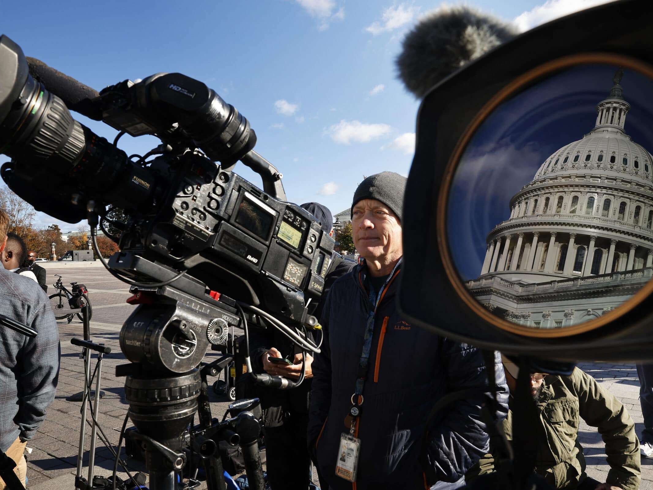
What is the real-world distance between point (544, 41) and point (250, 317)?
1.81m

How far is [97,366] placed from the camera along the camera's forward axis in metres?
2.78

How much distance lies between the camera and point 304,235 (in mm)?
2254

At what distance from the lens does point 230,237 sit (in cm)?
195

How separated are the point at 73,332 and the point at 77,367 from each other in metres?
3.48

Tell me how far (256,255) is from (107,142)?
0.75 m

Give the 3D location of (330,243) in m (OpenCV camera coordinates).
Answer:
(0.02, -0.01, 2.41)

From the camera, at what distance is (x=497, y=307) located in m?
0.55

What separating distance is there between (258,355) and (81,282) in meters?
20.7

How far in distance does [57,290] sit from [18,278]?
49.6 ft

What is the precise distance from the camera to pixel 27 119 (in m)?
1.41

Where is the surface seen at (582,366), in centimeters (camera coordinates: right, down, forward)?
(348, 165, 623)

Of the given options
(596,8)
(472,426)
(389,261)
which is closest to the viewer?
(596,8)

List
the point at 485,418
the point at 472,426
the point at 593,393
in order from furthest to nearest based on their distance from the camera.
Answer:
1. the point at 593,393
2. the point at 472,426
3. the point at 485,418

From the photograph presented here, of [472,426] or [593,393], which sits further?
[593,393]

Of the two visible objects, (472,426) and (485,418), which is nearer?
(485,418)

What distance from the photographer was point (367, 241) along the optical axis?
7.04 feet

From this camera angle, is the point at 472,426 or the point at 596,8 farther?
the point at 472,426

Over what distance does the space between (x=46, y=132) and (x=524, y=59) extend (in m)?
1.50

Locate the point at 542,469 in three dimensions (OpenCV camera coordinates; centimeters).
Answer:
(119, 124, 253)

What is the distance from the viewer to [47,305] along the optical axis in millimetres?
2605

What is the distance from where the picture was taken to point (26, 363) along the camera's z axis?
248 cm

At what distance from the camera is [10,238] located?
489cm
